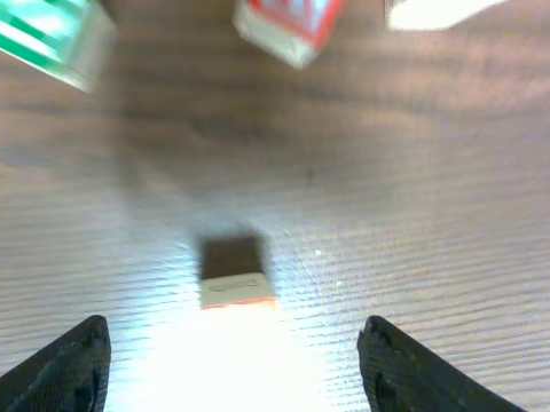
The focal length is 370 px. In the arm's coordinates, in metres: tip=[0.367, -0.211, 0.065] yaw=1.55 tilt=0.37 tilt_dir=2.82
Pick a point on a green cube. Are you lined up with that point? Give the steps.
Green cube: at (57, 33)
Going straight down, the gripper lands at: (212, 267)
Error right in the picture ≈ -0.051 m
Error up in the picture ≈ 0.085 m
Picture right, in the arm's axes = (cos(yaw), sin(yaw)) = (cos(1.55), sin(1.55)) = (0.021, 1.000)
Picture up, in the arm's axes = (-sin(yaw), cos(yaw)) = (-1.000, 0.021)
Move = error right × picture right + error up × picture up = -0.051 × (0.021, 1.000) + 0.085 × (-1.000, 0.021) = (-0.086, -0.049) m
Goal = tip + move = (0.367, -0.211) + (-0.086, -0.049) = (0.281, -0.260) m
Distance to move = √((-0.086)² + (-0.049)²) = 0.099 m
Lined up (within 0.02 m)? 0.099 ≥ 0.02, so no
